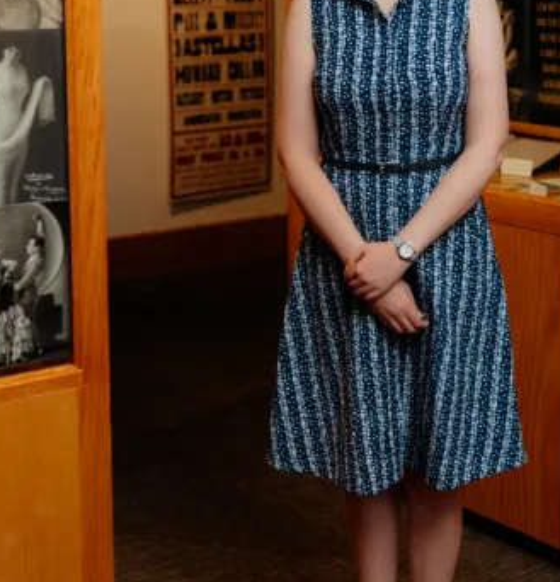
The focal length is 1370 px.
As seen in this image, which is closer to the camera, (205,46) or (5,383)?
(5,383)

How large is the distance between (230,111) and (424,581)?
406cm

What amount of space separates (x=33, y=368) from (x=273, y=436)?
757 mm

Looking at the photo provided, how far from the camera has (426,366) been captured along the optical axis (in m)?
2.48

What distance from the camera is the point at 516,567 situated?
11.0ft

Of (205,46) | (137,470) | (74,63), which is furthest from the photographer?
(205,46)

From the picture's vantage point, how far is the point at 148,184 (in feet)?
20.7

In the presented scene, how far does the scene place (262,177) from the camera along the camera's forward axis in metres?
6.66

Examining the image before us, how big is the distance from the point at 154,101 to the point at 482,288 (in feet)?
13.0

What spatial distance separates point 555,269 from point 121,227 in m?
3.31

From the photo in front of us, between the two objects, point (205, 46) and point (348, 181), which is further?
point (205, 46)

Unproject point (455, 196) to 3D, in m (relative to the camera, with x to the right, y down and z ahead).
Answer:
(0.31, -0.16, 2.38)

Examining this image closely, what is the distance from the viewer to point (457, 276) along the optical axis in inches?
96.7

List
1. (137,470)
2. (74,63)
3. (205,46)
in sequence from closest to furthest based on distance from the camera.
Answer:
(74,63), (137,470), (205,46)

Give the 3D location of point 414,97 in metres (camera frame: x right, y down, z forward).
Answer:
(0.24, -0.34, 2.38)

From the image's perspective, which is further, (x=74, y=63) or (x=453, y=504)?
(x=453, y=504)

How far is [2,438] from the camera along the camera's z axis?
193 cm

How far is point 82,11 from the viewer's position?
1.86 meters

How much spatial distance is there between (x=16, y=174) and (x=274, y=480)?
2221mm

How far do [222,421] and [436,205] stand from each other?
2.20 m

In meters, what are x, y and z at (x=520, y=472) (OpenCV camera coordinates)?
(0.59, 0.45, 3.42)

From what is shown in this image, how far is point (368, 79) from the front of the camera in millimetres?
2391

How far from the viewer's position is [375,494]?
8.28 ft
